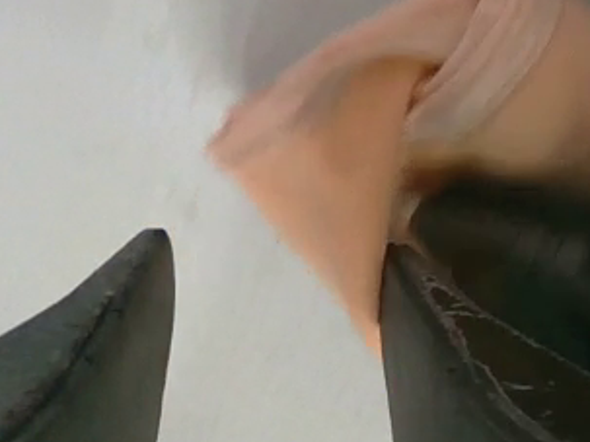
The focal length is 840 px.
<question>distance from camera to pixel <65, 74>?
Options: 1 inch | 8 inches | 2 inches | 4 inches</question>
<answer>8 inches</answer>
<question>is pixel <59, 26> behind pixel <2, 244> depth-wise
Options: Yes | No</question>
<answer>No</answer>
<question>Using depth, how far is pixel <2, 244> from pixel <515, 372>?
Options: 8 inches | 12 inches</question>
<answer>8 inches</answer>
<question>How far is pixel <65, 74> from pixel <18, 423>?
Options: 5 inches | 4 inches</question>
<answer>5 inches</answer>
